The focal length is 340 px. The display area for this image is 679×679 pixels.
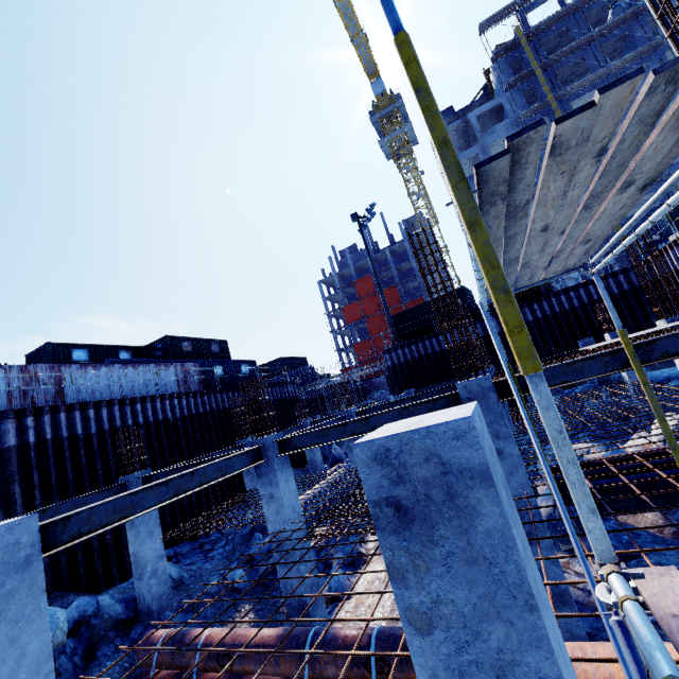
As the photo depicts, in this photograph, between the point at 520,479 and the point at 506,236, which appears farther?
the point at 520,479

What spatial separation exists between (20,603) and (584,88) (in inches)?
1962

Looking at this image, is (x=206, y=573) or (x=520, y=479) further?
(x=206, y=573)

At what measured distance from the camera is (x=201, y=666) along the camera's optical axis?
6867 millimetres

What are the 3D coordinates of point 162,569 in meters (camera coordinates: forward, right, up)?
(9.70, -5.05, -6.56)

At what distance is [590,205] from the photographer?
270 cm

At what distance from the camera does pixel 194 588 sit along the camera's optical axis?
1125 centimetres

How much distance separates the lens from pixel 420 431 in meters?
1.59

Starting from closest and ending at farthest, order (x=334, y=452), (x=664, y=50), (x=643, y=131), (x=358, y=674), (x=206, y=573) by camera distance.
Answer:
(x=643, y=131)
(x=358, y=674)
(x=206, y=573)
(x=334, y=452)
(x=664, y=50)

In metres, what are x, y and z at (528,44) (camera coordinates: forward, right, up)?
(36.59, 20.41, 31.85)

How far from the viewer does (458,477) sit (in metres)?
1.51

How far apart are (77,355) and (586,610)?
1013 inches

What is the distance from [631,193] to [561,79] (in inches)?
1952

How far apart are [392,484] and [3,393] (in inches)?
712

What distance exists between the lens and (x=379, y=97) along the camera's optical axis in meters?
56.0

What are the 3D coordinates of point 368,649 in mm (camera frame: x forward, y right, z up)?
(5547, 477, -5070)

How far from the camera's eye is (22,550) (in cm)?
373

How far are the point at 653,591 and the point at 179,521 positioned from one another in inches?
710

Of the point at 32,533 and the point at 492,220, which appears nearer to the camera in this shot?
the point at 492,220

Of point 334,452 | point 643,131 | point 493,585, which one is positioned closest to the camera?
point 493,585

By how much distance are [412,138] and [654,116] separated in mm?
62766

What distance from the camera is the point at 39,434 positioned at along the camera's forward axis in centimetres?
1214

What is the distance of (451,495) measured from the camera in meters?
1.52
